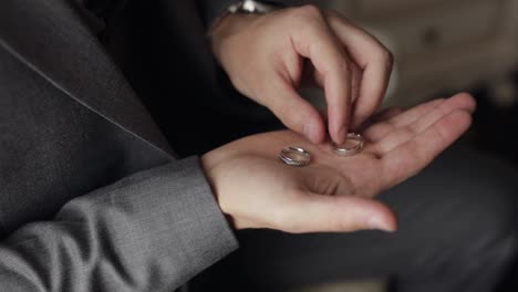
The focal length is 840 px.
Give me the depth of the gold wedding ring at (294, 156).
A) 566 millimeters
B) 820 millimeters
A) 566 millimeters
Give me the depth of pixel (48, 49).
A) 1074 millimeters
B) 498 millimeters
B) 498 millimeters
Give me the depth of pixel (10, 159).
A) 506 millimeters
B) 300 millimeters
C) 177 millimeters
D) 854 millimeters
A) 506 millimeters
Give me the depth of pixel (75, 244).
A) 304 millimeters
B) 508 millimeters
B) 508 millimeters
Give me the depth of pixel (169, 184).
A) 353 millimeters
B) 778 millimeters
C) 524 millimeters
C) 524 millimeters
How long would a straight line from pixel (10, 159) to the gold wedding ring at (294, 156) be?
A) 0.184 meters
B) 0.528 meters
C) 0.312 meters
A) 0.184 meters
